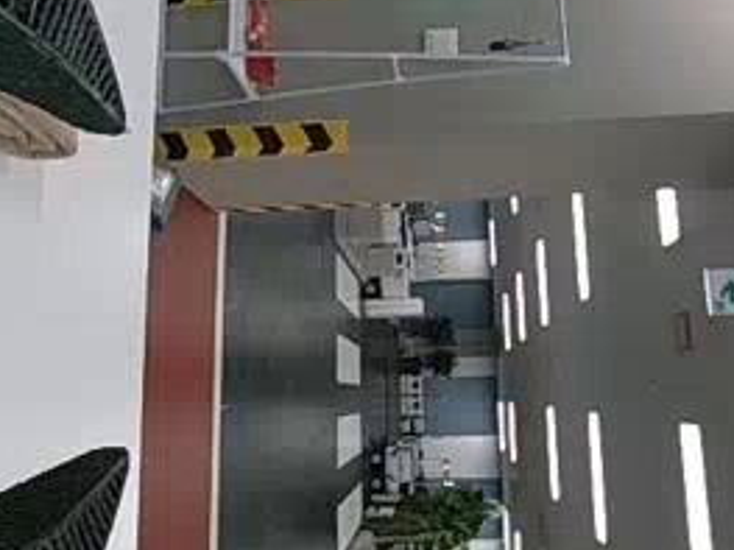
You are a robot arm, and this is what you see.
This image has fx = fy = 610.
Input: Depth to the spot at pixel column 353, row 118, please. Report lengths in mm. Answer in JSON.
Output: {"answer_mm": 2276}
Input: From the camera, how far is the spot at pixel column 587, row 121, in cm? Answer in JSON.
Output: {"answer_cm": 216.4}
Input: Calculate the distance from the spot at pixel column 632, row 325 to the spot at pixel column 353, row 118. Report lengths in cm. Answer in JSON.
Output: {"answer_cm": 361.9}
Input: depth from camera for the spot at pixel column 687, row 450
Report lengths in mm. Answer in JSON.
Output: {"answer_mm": 3682}
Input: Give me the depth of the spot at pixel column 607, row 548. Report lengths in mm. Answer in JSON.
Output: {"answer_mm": 5787}
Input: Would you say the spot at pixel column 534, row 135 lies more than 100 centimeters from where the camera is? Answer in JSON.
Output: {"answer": true}
